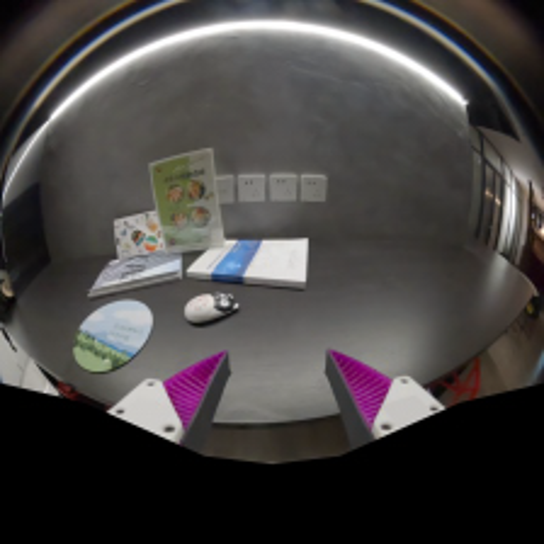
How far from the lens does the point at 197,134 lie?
0.555 metres

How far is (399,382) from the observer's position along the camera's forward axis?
8.9 centimetres

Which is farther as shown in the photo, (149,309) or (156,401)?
(149,309)

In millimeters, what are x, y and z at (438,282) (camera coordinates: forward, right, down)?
(478, 485, 34)

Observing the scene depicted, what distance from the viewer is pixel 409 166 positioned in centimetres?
63.1

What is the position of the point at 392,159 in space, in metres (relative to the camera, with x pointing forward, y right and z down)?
(0.621, 0.451, -0.423)

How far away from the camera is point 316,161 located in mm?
628

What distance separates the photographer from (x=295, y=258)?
1.864ft

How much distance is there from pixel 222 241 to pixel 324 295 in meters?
0.367

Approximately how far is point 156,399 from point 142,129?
817mm

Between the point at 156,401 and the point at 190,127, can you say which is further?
the point at 190,127

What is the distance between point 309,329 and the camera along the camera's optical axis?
1.199 ft

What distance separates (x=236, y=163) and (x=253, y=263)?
340mm

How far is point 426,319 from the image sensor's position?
0.354 metres

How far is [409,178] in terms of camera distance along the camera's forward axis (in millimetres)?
655

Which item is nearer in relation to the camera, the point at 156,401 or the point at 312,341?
the point at 156,401

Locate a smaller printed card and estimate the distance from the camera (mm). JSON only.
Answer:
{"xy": [139, 234], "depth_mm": 651}

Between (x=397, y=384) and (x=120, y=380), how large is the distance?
36.6cm
